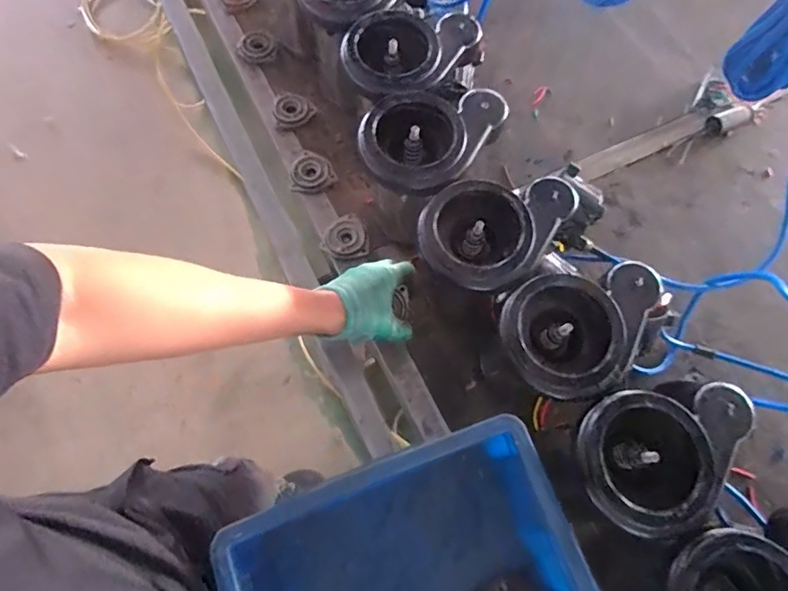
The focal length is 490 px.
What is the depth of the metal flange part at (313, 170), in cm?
70.8
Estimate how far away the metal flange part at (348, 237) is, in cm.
67.5
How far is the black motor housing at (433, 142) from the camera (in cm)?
55.1
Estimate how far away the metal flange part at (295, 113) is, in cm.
74.8
